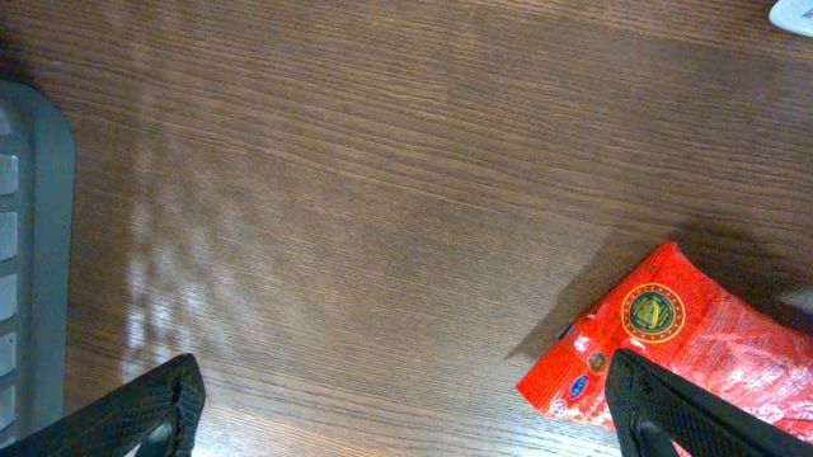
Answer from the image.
[request] does the tool need to go right to center on the red snack packet
[reply] Yes.
[request] how far do the fingers have to go forward to get to the red snack packet
[reply] 0.096 metres.
